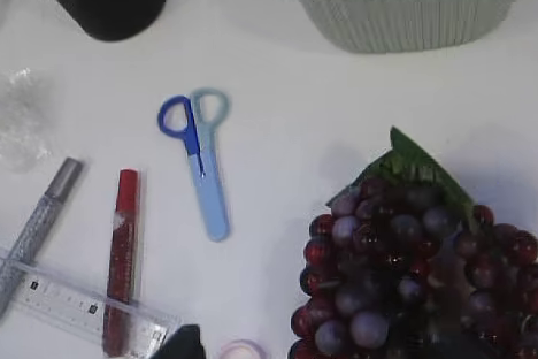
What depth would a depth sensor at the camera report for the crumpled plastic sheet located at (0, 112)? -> 464 mm
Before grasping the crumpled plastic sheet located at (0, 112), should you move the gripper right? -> no
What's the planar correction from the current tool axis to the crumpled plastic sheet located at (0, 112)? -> 245 mm to the left; 39 mm down
